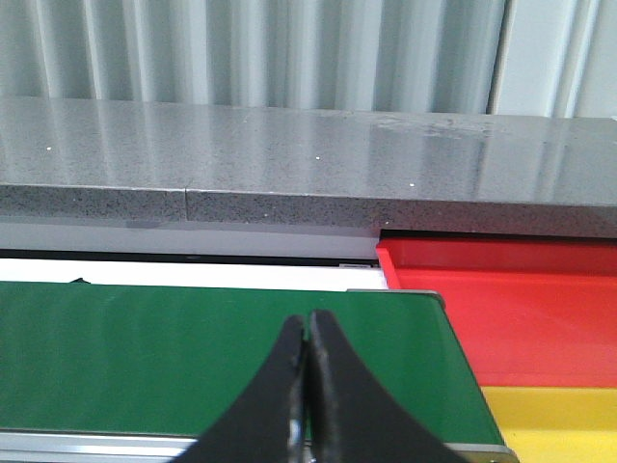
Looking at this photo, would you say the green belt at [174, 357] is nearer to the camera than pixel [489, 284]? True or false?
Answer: True
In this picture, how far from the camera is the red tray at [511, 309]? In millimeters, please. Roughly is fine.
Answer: 489 millimeters
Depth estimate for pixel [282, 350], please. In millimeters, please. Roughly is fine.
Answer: 93 millimeters
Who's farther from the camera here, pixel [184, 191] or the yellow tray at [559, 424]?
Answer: Pixel [184, 191]
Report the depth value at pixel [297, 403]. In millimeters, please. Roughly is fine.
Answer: 76 millimeters
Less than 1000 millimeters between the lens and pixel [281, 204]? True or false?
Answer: True
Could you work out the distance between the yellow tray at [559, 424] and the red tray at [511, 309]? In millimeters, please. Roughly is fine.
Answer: 161 millimeters
